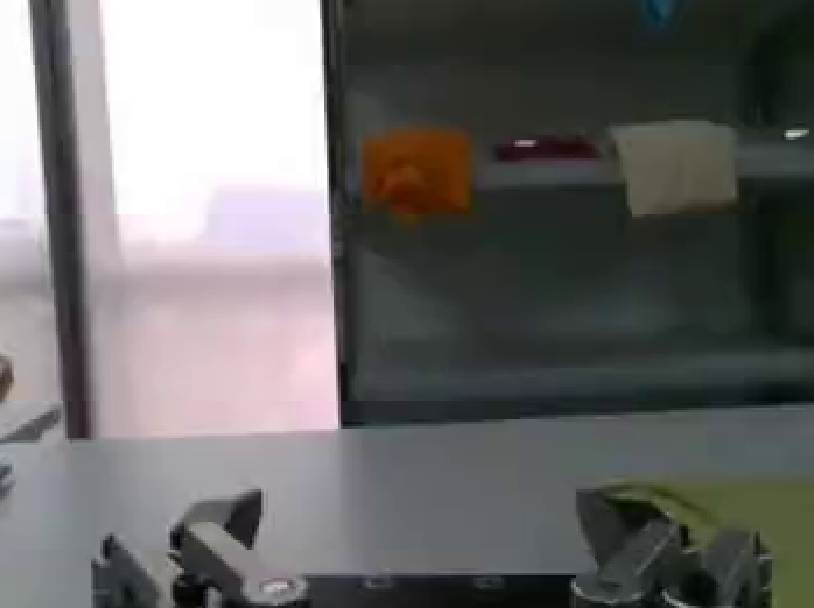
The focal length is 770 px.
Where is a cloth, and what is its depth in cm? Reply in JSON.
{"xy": [679, 171], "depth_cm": 130.7}
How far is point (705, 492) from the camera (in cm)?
54.9
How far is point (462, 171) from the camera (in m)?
1.296
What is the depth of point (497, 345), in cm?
157.9
